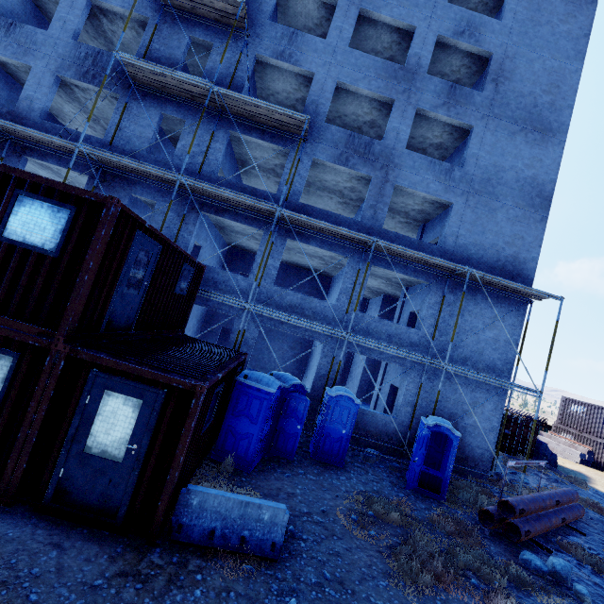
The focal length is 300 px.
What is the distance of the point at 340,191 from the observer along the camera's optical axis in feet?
56.5

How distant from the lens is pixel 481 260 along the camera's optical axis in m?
14.0

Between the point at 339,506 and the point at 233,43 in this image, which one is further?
the point at 233,43

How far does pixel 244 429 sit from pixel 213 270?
7.42 metres

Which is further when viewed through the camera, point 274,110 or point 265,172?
point 265,172

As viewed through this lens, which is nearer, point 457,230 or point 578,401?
point 457,230

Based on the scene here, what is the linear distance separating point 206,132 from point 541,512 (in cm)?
1924

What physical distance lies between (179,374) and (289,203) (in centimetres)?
1017

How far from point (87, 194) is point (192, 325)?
14017 mm

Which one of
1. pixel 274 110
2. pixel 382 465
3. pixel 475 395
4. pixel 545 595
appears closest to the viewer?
pixel 545 595

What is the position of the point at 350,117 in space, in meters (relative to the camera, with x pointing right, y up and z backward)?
(2.74, 10.39, -17.00)

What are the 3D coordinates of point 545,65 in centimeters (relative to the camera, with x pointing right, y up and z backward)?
(1211, 1174, -1499)

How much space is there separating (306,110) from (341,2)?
5.87 m

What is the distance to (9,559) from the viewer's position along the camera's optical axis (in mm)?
3969

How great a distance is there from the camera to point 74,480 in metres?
4.89

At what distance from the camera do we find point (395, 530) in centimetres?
735

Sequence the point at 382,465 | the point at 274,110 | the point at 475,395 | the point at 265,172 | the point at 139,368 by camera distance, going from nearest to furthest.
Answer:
the point at 139,368, the point at 382,465, the point at 274,110, the point at 475,395, the point at 265,172

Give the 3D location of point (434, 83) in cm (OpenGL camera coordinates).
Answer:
(639, 1053, -1455)

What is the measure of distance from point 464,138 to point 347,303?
1126 cm

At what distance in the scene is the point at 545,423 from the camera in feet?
101

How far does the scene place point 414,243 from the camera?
13.9 m

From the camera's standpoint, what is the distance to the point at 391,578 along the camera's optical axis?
5719 mm

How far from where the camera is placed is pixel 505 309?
13.9m
